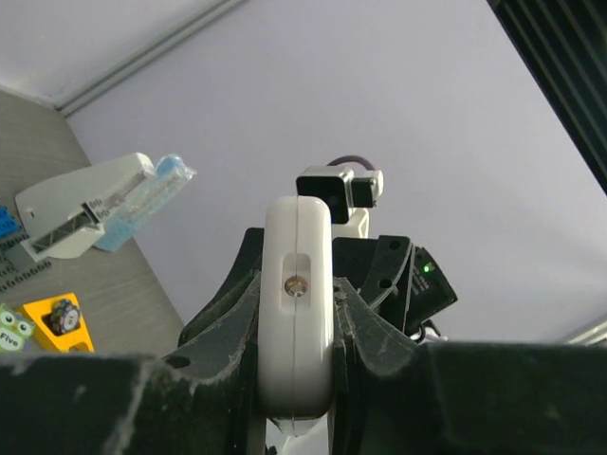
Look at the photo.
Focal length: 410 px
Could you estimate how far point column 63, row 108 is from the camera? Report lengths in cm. ~92.3 cm.
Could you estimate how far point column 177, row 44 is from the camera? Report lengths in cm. ~92.0 cm.
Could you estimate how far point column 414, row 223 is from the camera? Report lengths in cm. ~89.6 cm.
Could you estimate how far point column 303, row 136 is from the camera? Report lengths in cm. ~91.2 cm.
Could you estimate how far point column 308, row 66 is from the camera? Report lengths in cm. ~90.8 cm.
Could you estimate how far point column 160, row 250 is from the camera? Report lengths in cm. ~93.1 cm.
